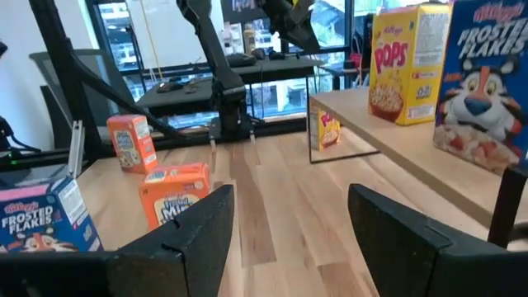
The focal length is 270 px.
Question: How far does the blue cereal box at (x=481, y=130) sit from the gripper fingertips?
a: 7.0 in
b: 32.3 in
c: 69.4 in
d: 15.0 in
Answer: a

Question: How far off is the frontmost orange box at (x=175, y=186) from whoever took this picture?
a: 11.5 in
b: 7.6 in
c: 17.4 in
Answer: a

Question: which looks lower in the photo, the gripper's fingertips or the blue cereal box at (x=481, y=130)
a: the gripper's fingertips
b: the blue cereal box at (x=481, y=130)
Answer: a

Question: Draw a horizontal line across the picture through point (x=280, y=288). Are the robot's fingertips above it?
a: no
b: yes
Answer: b

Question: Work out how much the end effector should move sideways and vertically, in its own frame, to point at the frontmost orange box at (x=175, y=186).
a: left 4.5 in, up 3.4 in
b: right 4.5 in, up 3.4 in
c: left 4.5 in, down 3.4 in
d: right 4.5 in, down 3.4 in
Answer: c

